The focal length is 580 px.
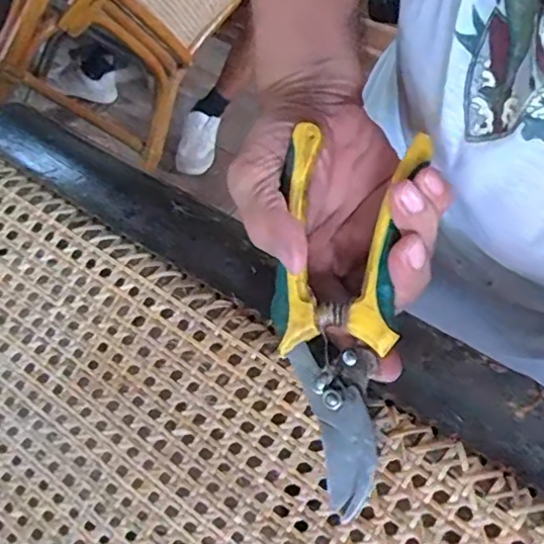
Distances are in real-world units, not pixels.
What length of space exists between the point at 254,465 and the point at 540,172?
0.666 ft

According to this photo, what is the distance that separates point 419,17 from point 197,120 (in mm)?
1251

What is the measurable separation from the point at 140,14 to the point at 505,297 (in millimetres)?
966

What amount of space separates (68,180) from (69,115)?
1.373m

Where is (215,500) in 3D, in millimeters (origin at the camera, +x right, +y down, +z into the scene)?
(-30, 122, 310)

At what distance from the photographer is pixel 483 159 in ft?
0.929

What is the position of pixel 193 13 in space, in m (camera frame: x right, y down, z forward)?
(-0.167, -0.552, 1.244)

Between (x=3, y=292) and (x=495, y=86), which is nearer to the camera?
(x=495, y=86)

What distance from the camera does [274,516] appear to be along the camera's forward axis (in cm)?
30.0

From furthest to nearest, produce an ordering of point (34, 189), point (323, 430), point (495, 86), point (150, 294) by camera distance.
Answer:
point (34, 189) → point (150, 294) → point (323, 430) → point (495, 86)

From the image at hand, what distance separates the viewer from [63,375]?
1.162ft

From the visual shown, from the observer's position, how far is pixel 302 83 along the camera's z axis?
339 millimetres

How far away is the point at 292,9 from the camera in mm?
351

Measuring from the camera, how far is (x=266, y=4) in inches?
13.73

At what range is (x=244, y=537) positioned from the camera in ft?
0.992

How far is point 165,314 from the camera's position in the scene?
1.127ft

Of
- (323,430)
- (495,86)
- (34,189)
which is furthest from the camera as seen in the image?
(34,189)

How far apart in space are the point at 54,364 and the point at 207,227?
0.128m

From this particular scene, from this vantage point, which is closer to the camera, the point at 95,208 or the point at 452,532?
the point at 452,532

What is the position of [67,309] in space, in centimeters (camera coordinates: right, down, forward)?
(-12.8, 2.4, 36.3)

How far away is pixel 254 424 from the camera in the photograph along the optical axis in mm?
314

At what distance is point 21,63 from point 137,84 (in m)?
0.742

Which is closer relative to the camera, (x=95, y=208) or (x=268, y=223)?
(x=268, y=223)
